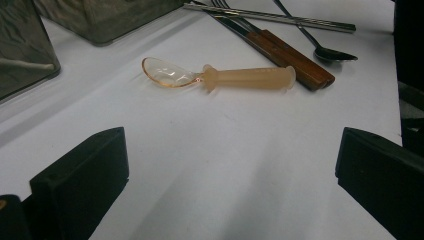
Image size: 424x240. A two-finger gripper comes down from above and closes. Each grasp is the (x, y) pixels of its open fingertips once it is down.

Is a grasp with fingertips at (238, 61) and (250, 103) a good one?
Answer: Yes

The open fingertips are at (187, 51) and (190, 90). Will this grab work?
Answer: No

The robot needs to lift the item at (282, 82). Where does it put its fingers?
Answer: [[241, 67], [246, 94]]

